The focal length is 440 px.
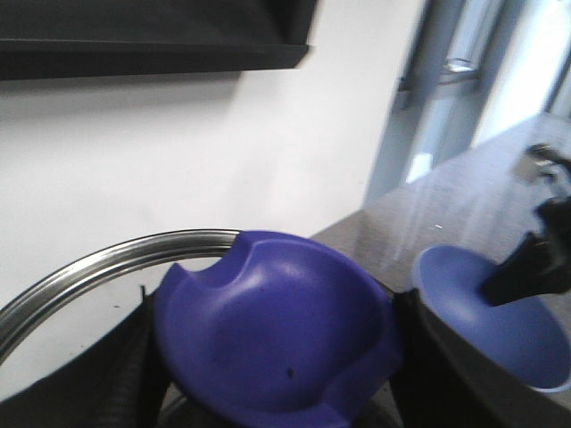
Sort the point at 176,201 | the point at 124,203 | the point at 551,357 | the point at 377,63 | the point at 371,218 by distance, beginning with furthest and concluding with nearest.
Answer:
the point at 371,218, the point at 377,63, the point at 176,201, the point at 124,203, the point at 551,357

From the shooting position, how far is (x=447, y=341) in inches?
3.41

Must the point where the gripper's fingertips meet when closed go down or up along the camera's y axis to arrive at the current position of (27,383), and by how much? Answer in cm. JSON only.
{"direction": "down", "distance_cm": 3.4}

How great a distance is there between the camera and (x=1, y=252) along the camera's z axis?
330mm

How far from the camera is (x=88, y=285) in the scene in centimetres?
17.2

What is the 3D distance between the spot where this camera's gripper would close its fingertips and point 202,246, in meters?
0.092

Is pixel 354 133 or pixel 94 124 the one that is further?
pixel 354 133

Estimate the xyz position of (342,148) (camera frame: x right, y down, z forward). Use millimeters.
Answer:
(90, -77, 705)

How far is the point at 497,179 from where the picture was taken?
113.0 cm

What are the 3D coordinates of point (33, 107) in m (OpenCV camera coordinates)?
(-0.177, -0.062, 0.311)

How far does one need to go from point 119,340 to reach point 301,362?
0.045 meters

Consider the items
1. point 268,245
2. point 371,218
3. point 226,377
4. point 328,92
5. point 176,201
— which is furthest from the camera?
point 371,218

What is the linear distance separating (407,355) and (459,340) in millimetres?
14

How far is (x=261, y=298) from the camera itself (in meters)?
0.119

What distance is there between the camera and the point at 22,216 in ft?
1.092

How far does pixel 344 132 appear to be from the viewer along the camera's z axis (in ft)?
2.267

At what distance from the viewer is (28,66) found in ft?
0.780

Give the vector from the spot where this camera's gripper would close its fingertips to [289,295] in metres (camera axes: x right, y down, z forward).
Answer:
(0.001, -0.006, 0.005)

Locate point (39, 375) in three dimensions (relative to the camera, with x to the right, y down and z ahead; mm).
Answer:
(-90, 66, 163)

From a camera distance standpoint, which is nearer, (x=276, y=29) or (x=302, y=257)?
(x=302, y=257)

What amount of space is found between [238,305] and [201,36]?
0.845 ft

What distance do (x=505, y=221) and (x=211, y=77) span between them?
0.725m

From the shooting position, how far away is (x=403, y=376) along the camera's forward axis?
0.100 metres

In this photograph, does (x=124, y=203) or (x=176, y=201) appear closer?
(x=124, y=203)

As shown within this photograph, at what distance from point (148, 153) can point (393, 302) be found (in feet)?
1.115

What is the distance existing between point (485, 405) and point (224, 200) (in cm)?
46.5

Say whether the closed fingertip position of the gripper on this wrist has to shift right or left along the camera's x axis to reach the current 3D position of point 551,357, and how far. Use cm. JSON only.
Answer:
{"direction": "right", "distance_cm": 20.8}
